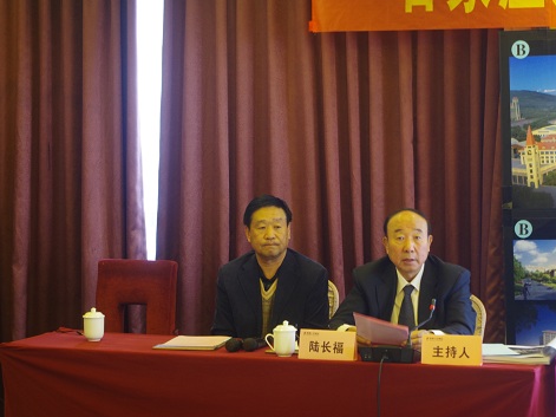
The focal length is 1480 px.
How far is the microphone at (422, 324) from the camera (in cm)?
517.1
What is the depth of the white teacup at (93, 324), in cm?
565.0
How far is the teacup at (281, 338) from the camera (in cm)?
519.2
